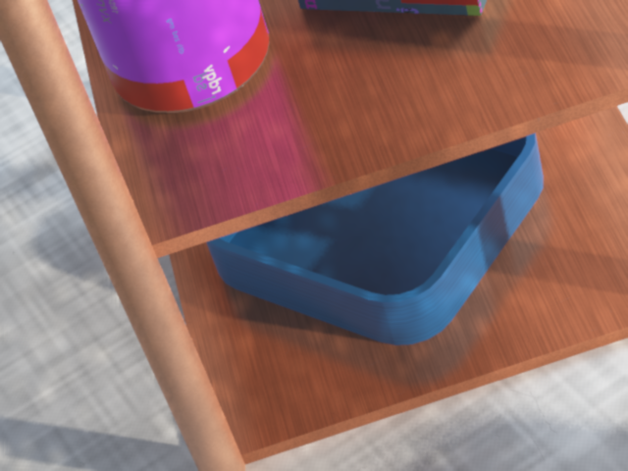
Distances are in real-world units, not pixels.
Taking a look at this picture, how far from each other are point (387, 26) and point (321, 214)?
0.522 ft

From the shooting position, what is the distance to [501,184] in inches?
32.83

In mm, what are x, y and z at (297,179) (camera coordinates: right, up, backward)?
(-7, 23, -701)

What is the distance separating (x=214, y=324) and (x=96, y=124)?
9.29 inches

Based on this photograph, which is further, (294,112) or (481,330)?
(481,330)

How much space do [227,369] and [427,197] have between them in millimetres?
140

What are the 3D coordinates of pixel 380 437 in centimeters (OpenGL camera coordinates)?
(3.1, -9.4, -79.4)

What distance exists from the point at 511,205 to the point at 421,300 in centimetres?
7.9

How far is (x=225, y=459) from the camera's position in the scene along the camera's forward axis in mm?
780

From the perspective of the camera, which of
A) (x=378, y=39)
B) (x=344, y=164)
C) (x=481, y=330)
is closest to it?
(x=344, y=164)

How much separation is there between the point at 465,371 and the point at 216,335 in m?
0.13

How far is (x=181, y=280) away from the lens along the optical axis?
2.899 feet

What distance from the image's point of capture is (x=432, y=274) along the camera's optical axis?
2.766ft

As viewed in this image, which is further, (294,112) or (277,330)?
(277,330)

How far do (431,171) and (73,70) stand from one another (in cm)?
31.3

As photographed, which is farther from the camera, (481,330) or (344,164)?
(481,330)

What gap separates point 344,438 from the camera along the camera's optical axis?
0.80 meters

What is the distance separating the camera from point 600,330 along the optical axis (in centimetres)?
79.9

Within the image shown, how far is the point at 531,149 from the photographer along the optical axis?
0.85m

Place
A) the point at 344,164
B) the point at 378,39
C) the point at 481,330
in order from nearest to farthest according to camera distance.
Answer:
the point at 344,164 < the point at 378,39 < the point at 481,330

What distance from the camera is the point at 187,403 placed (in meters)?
0.75

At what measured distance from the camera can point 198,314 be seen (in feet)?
2.83

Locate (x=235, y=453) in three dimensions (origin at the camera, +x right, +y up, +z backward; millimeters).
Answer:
(-37, -101, -785)
